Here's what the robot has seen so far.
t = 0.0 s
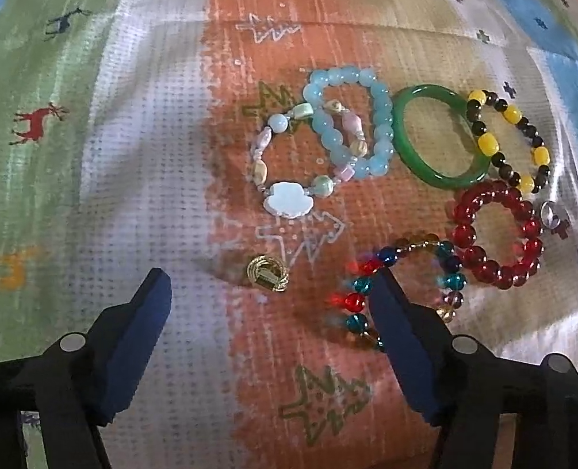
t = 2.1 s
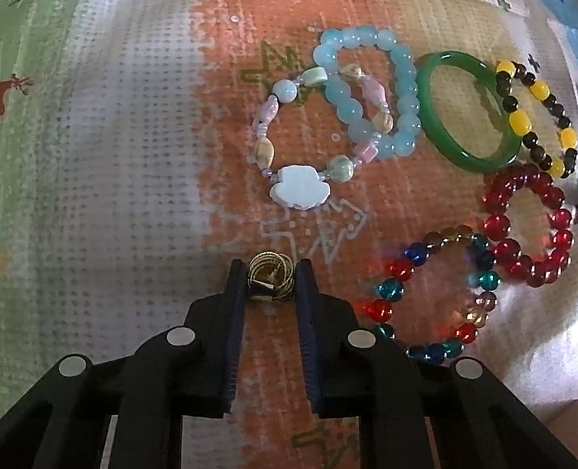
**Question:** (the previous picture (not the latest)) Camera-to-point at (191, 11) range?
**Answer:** 19.4 cm.

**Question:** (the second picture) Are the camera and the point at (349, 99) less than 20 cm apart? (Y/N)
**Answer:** Y.

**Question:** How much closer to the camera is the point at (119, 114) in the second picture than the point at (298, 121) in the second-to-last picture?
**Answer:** 5.8 cm.

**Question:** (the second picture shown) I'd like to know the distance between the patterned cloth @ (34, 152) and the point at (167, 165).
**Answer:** 5.8 cm.

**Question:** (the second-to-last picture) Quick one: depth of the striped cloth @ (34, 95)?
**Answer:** 15.5 cm.

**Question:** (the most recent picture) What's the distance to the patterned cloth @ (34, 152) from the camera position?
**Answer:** 11.3 cm.

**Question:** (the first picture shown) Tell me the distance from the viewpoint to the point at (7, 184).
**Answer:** 13.9 cm.

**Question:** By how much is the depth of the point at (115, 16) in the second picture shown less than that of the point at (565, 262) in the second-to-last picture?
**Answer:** 5.4 cm.

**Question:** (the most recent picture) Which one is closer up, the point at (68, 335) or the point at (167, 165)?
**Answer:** The point at (68, 335).

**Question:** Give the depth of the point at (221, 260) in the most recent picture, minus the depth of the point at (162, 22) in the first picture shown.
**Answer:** -6.4 cm.

